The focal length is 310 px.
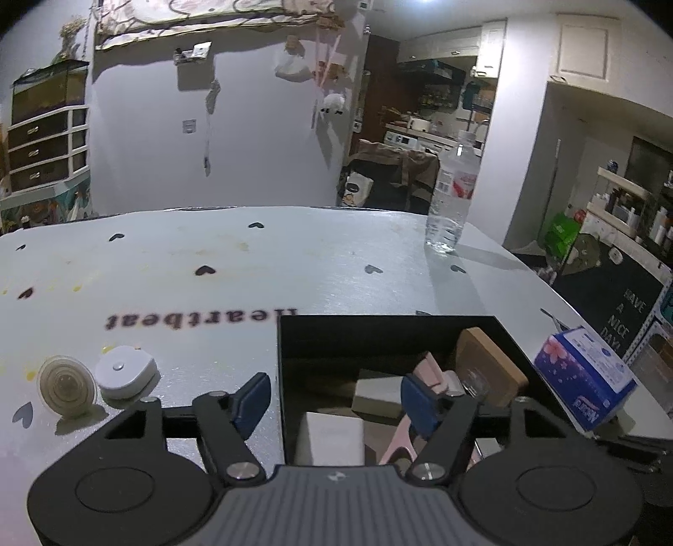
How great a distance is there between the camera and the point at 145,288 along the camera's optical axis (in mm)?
334

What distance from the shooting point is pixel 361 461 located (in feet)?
0.580

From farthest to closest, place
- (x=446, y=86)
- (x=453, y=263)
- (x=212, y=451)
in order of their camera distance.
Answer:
1. (x=446, y=86)
2. (x=453, y=263)
3. (x=212, y=451)

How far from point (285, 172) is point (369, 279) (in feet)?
3.248

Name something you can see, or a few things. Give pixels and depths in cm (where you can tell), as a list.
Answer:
- white table cover [210, 269]: 38.8 cm
- white tape measure [125, 372]: 21.4 cm
- cream round disc [65, 387]

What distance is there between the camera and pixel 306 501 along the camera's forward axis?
0.169ft

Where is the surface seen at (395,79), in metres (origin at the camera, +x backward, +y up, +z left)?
(-2.727, 2.486, -0.648)

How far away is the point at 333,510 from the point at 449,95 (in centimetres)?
345.5

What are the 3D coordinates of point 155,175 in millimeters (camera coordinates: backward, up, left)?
(-1059, 540, 741)

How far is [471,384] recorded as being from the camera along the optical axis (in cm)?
24.1

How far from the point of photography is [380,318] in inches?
9.49

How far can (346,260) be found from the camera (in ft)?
1.497

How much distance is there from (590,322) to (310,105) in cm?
163.7

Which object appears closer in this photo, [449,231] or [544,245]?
[449,231]

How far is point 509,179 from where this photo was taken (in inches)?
61.54

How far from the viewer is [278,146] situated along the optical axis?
114.9 cm

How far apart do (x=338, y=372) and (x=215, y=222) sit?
0.396 metres

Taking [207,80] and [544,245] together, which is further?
[544,245]
